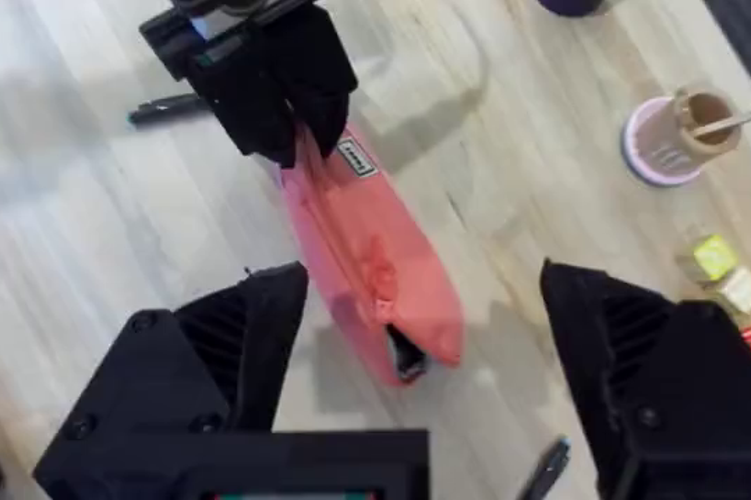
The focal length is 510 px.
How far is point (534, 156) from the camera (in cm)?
45.6
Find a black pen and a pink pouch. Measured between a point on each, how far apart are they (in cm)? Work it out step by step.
Black pen: at (556, 458), depth ~ 41.9 cm
Pink pouch: at (369, 256), depth ~ 36.0 cm
Offset across the image ~ 22.3 cm
Depth offset = 41.9 - 36.0 = 5.9 cm
Distance = sqrt(offset across the image**2 + depth offset**2) = sqrt(22.3**2 + 5.9**2) = 23.1 cm
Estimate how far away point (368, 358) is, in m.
0.348
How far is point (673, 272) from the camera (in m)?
0.456
